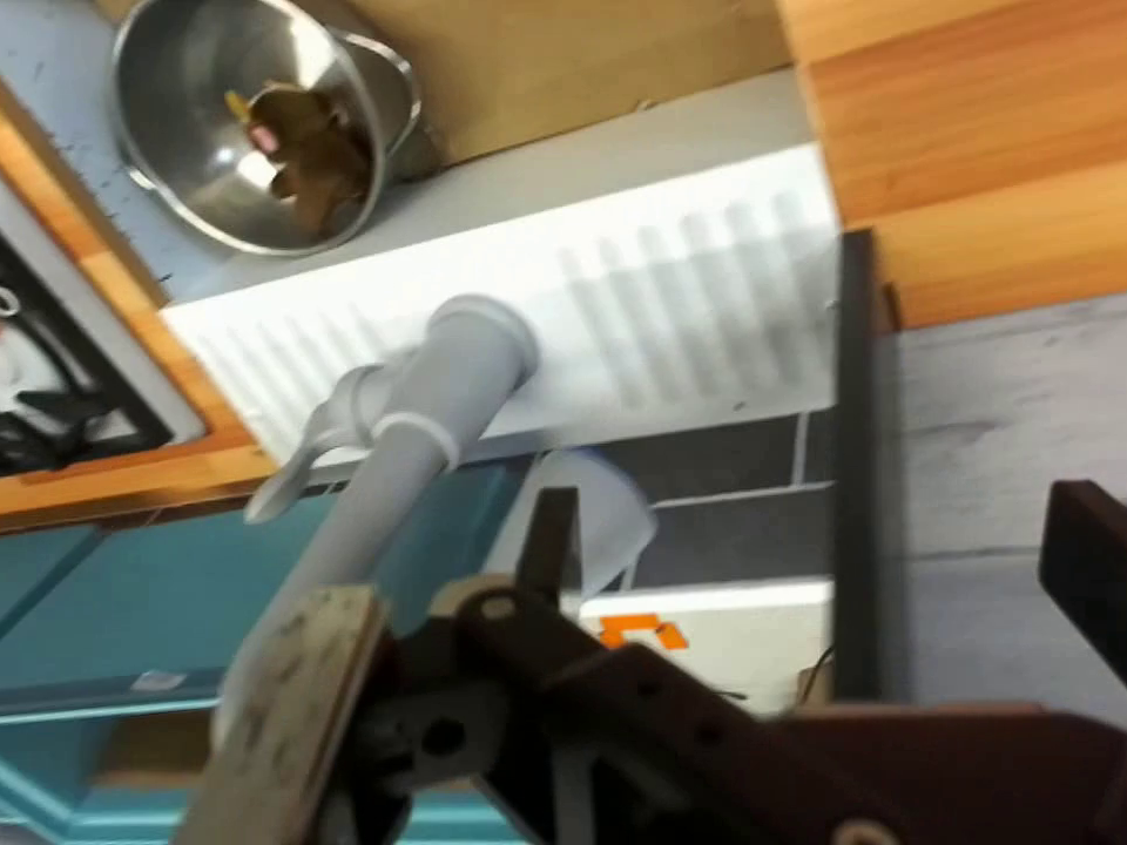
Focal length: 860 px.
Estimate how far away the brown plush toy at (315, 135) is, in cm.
39.9
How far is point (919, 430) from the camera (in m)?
0.276
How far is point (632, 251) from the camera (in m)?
0.340
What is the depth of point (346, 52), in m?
0.356
